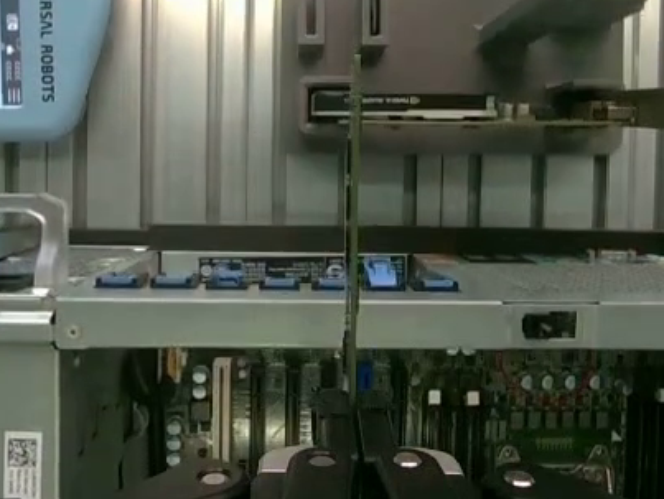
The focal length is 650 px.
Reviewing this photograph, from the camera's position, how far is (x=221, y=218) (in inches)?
15.33

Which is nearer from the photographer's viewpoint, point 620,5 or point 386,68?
point 620,5

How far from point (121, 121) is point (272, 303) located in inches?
8.23

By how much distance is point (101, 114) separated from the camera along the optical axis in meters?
0.38

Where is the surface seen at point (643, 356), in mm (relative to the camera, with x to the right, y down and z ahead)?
(187, 64, 394)

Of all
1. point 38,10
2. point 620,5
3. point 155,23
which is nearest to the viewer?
point 620,5

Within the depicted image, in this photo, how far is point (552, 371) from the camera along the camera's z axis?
0.39 meters

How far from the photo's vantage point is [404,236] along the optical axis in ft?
1.27

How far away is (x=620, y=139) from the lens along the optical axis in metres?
0.40

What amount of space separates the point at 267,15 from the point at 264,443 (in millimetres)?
253

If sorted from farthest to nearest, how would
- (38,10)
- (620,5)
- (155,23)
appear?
(155,23), (38,10), (620,5)

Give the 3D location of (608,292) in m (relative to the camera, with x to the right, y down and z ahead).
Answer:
(0.108, 0.016, 0.255)

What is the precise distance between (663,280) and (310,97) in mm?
193

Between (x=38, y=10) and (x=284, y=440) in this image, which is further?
(x=284, y=440)

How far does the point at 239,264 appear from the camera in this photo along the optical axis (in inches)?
14.83

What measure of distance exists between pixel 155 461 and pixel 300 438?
83mm

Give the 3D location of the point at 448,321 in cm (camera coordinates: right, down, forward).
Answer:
(4.1, 2.5, 23.1)

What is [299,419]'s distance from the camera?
38.4 cm

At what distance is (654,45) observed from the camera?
0.40 meters

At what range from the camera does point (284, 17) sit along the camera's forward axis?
376 mm

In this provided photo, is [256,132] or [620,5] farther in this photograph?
[256,132]

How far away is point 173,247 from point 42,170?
0.09 meters

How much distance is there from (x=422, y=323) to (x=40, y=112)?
0.800 ft
